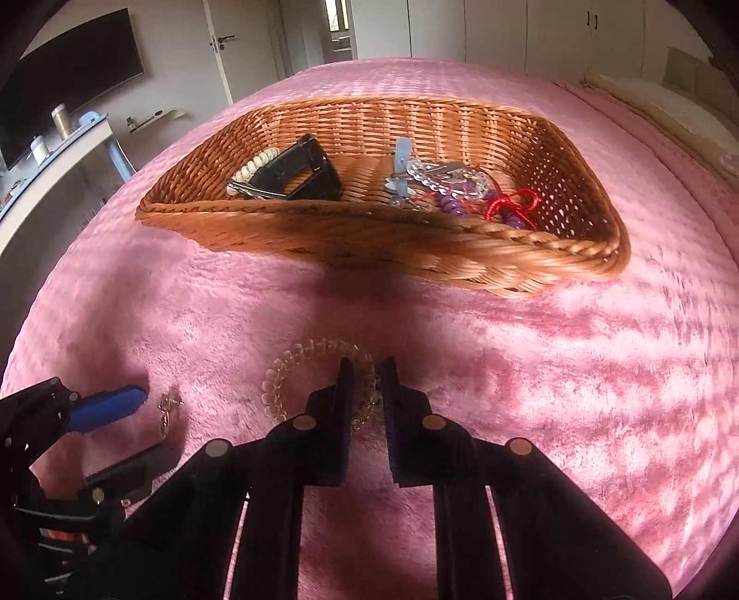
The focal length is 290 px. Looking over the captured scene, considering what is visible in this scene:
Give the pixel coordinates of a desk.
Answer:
[50,152]

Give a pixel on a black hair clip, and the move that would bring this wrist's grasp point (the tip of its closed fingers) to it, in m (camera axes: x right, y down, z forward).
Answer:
(296,177), offset (-0.057, -0.132, 0.073)

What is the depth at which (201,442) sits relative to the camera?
10.7cm

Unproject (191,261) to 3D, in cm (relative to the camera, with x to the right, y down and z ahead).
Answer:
(-13.3, -3.0, 18.4)

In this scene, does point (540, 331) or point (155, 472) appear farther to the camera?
point (540, 331)

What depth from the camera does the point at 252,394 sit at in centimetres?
12.1

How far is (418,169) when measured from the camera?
178mm

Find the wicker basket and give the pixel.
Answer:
(462, 262)

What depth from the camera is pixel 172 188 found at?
0.536ft

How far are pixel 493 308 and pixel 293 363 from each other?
0.343ft

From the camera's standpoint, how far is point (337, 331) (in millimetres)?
139

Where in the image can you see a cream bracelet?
(253, 166)

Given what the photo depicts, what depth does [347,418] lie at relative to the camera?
0.08 metres

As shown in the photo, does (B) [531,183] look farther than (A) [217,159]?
No

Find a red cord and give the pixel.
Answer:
[510, 202]

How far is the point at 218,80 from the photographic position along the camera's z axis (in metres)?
1.39

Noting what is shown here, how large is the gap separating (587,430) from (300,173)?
248 mm

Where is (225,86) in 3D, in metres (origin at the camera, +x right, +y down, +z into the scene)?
(-1.065, -1.596, 1.465)

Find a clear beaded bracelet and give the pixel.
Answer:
[296,369]

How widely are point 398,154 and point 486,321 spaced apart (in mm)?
139

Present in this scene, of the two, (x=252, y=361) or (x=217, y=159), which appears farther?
(x=217, y=159)

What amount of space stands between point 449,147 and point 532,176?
7.8 cm

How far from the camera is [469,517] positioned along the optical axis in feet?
0.14
